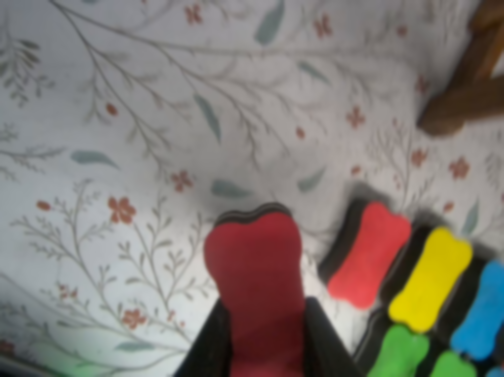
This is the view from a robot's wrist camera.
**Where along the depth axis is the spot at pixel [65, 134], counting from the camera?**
~14.7 cm

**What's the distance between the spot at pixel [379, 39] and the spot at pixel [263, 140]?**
~10.5 cm

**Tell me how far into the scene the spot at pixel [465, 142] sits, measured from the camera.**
~15.1 cm

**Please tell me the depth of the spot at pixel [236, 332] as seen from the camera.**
~7.1 cm

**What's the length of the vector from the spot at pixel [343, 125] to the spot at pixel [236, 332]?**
~13.7 cm

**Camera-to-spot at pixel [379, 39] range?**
~14.2 cm

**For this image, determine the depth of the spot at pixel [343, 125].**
~14.8 cm

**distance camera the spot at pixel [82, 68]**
~14.2 cm

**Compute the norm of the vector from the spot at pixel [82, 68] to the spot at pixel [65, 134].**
~4.2 cm

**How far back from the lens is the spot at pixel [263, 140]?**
~14.9 cm

